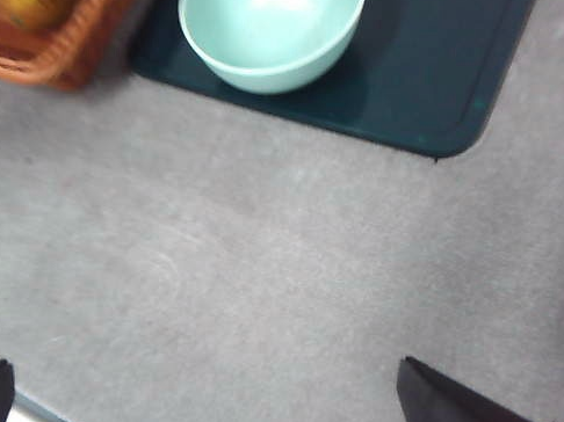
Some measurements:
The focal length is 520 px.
Judging by the wrist camera, the tool tip reaches alignment with the mint-green bowl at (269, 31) by moving up.
In this image, the mint-green bowl sits on the gripper's right.
The gripper's remaining advance to be level with the mint-green bowl is 31.6 cm.
